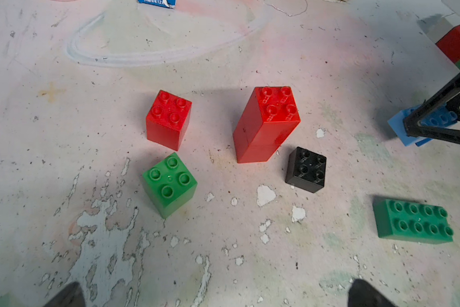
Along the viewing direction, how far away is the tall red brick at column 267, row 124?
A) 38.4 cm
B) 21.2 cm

B) 21.2 cm

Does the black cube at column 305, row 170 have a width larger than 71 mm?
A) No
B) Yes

A) No

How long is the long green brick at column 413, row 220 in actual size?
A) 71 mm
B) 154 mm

A) 71 mm

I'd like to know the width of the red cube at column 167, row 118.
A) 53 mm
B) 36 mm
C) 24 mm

B) 36 mm

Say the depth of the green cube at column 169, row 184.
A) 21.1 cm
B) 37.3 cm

A) 21.1 cm

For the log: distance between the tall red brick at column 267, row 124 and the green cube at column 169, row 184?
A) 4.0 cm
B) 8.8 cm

B) 8.8 cm

